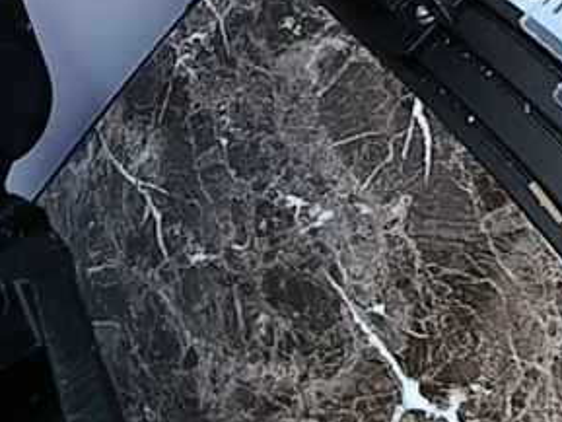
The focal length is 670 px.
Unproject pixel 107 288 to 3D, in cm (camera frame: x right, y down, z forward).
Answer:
(-14.8, 6.6, 55.6)

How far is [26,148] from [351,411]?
0.25m

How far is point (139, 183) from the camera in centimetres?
57.4

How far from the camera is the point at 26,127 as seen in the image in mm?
221

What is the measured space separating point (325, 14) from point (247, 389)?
28.4 centimetres

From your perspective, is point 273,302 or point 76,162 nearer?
point 273,302

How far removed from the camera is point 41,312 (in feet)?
0.43

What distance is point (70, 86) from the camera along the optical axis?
2.273ft

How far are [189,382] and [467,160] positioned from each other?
0.25 meters

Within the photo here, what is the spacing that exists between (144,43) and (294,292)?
0.38 metres

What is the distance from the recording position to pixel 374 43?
464mm

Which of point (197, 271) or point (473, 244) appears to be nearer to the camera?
point (473, 244)

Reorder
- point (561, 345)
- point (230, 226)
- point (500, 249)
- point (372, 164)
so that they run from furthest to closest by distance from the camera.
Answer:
point (230, 226), point (372, 164), point (500, 249), point (561, 345)

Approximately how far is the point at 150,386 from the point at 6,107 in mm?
321

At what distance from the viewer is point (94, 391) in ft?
0.38

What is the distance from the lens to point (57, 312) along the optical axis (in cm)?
13.2

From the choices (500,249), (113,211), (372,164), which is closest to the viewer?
(500,249)

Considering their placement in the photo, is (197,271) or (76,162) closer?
(197,271)

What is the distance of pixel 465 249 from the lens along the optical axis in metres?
0.37

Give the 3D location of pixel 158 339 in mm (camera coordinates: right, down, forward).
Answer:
(-93, 98, 498)

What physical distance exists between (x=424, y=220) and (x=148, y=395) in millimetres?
247

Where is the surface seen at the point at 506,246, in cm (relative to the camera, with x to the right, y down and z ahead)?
(12.6, 1.7, 35.9)

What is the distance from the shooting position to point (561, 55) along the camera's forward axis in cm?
36.7
